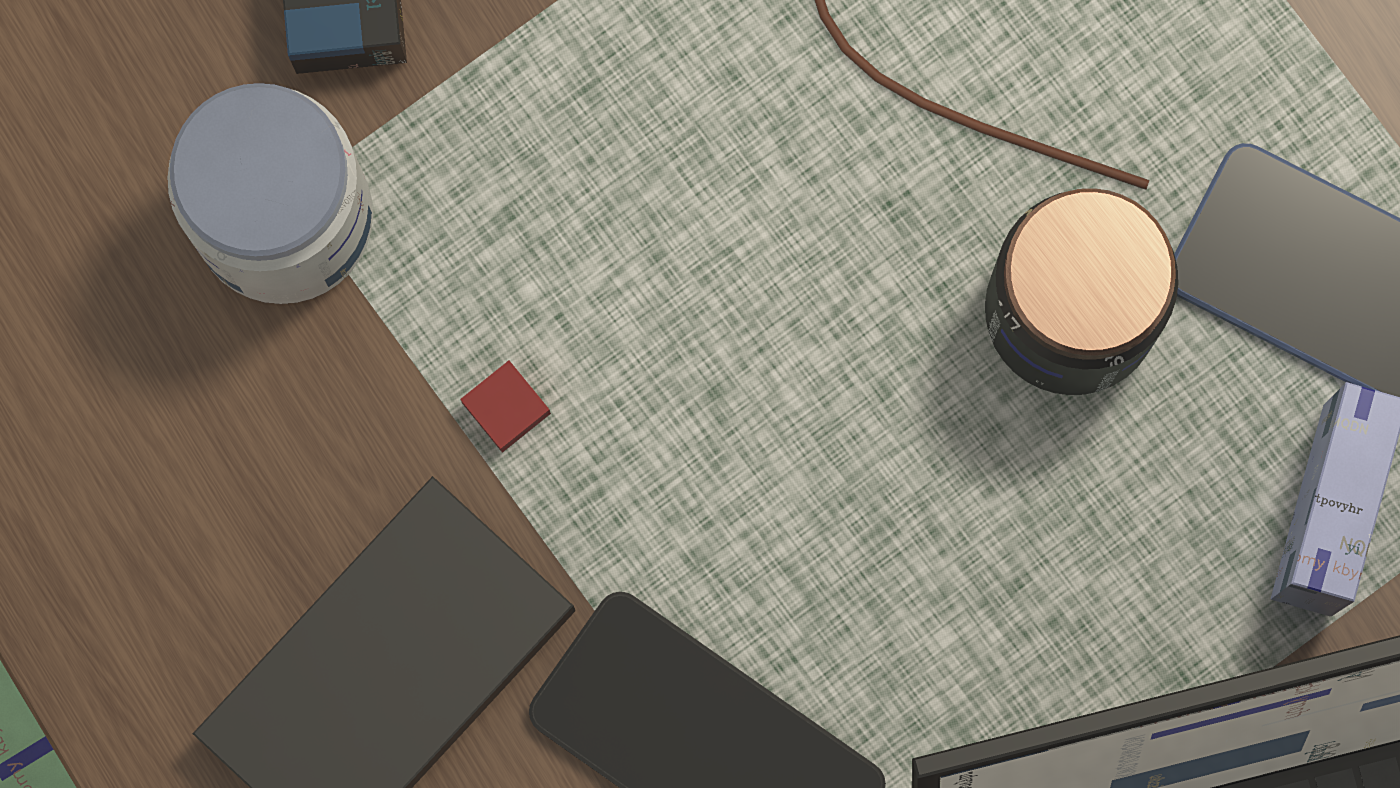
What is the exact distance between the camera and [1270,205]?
1867 millimetres

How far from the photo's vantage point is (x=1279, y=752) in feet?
5.847

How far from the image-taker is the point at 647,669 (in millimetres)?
1841

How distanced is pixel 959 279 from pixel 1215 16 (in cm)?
16.0

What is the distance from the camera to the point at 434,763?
1843 millimetres

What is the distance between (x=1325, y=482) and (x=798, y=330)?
23.8 cm

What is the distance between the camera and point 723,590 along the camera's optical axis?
72.97 inches

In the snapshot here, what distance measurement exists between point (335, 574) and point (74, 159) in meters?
0.213

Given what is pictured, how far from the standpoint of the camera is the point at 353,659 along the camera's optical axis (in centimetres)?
182.4

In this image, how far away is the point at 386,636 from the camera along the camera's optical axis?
5.988 feet

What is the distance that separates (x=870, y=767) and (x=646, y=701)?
0.322 feet

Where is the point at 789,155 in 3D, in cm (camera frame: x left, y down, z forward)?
(-3.9, -10.3, 187.9)

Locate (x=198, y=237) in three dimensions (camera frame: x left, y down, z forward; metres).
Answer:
(0.205, -0.064, 1.783)

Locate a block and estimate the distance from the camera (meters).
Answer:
(505, 406), 1.851 meters

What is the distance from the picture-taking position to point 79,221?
1.878 meters
